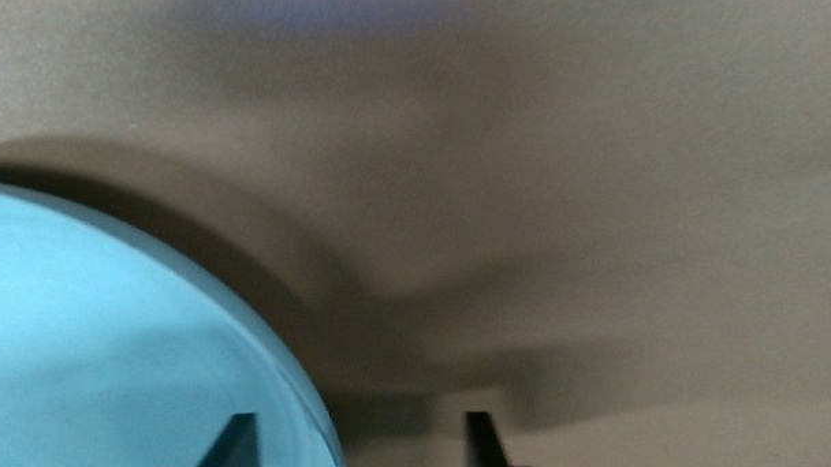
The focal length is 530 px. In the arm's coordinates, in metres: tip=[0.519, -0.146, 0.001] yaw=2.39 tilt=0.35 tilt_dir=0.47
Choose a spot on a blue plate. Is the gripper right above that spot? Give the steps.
Blue plate: pixel (105, 361)
Spot straight below the gripper: (362, 432)
Error right in the picture ≈ -0.080 m
Error up in the picture ≈ 0.021 m
Picture right, in the arm's axes = (cos(yaw), sin(yaw)) = (cos(2.39), sin(2.39)) = (-0.731, 0.683)
Picture up, in the arm's axes = (-sin(yaw), cos(yaw)) = (-0.683, -0.731)
Move = error right × picture right + error up × picture up = -0.080 × (-0.731, 0.683) + 0.021 × (-0.683, -0.731) = (0.044, -0.070) m
Goal = tip + move = (0.519, -0.146) + (0.044, -0.070) = (0.563, -0.216) m
Distance to move = √(0.044² + (-0.070)²) = 0.083 m
Lined up (within 0.02 m)? 0.083 ≥ 0.02, so no
